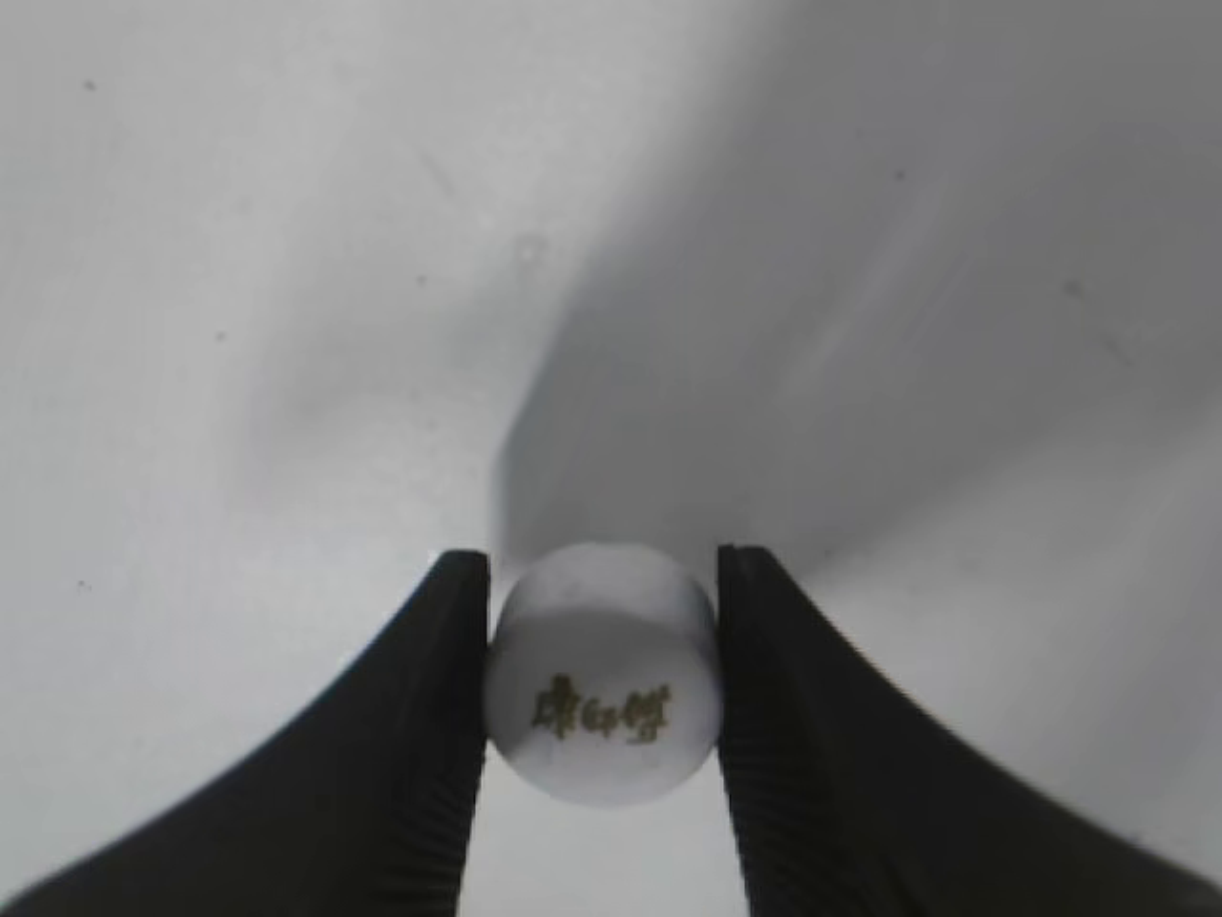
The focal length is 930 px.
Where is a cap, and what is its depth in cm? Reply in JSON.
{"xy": [606, 673], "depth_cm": 10.4}
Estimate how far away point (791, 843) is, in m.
0.080
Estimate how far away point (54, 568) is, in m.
0.137
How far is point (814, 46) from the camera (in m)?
0.104
